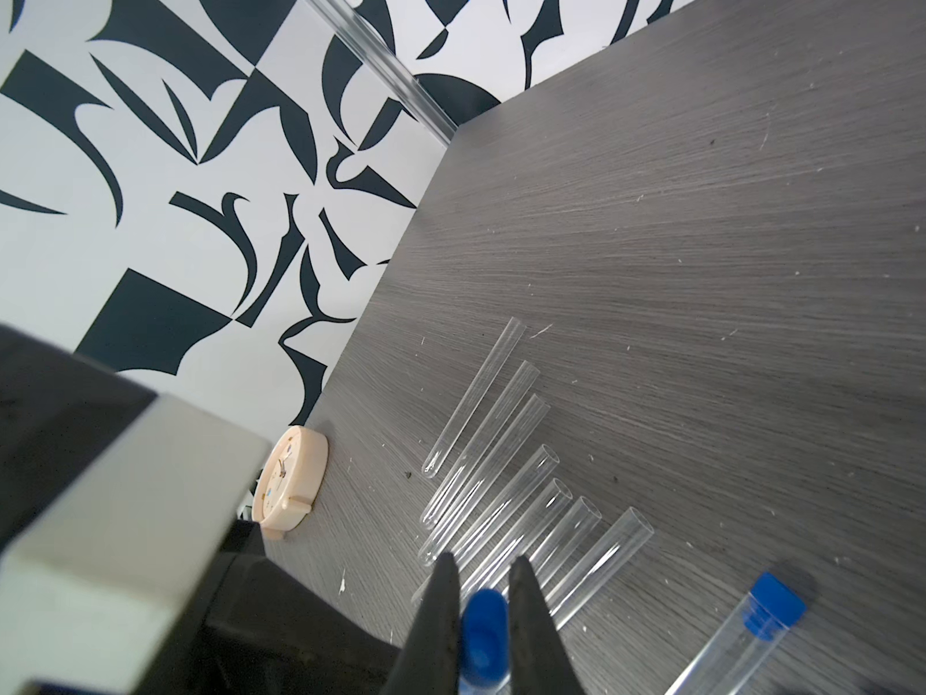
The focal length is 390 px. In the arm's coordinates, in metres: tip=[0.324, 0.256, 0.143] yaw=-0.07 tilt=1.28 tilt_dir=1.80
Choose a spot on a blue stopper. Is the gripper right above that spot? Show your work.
Blue stopper: pixel (484, 645)
Spot straight below the gripper: (712, 629)
Offset right in the picture ≈ 0.017 m (as if seen from straight overhead; perspective puts the point's pixel left of the landing spot)
Offset up in the picture ≈ -0.016 m
Picture right, in the arm's axes = (cos(yaw), sin(yaw)) = (cos(-0.07), sin(-0.07)) = (0.998, -0.070)
Picture up, in the arm's axes = (-sin(yaw), cos(yaw)) = (0.070, 0.998)
Move = offset right · picture right + offset up · picture up = 0.017 · (0.998, -0.070) + (-0.016) · (0.070, 0.998) = (0.016, -0.017) m
Target = tip + move = (0.324, 0.256) + (0.016, -0.017) = (0.340, 0.239) m
Length of the move = √(0.016² + (-0.017)²) = 0.023 m
Lined up (within 0.02 m)? 0.023 ≥ 0.02, so no
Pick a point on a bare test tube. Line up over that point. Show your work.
Bare test tube: pixel (515, 326)
Spot straight below the gripper: (712, 629)
Offset right in the picture ≈ -0.096 m
Offset up in the picture ≈ 0.219 m
Picture right, in the arm's axes = (cos(yaw), sin(yaw)) = (cos(-0.07), sin(-0.07)) = (0.998, -0.070)
Picture up, in the arm's axes = (-sin(yaw), cos(yaw)) = (0.070, 0.998)
Move = offset right · picture right + offset up · picture up = -0.096 · (0.998, -0.070) + 0.219 · (0.070, 0.998) = (-0.080, 0.225) m
Target = tip + move = (0.324, 0.256) + (-0.080, 0.225) = (0.244, 0.481) m
Length of the move = √((-0.080)² + 0.225²) = 0.239 m
Lined up before moving (within 0.02 m)? 0.239 ≥ 0.02, so no
